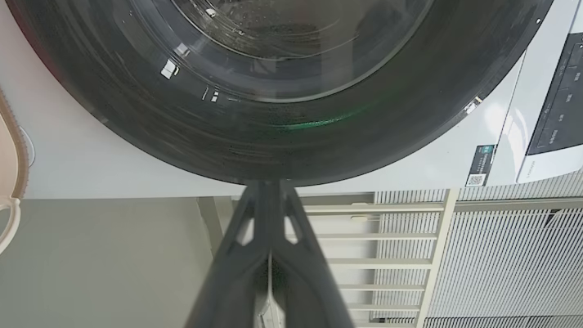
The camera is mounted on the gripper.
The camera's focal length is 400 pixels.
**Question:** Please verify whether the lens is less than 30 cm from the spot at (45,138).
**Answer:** No.

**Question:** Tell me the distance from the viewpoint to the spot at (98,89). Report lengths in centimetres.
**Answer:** It's roughly 37.0 cm from the lens.

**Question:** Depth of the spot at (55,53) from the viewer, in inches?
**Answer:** 13.7 in from the camera.

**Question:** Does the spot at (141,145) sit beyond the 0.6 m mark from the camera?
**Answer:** No.

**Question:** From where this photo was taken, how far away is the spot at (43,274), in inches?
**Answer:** The spot at (43,274) sits about 27.0 in away.

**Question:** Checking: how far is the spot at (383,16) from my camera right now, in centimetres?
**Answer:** 37.7 cm or so.

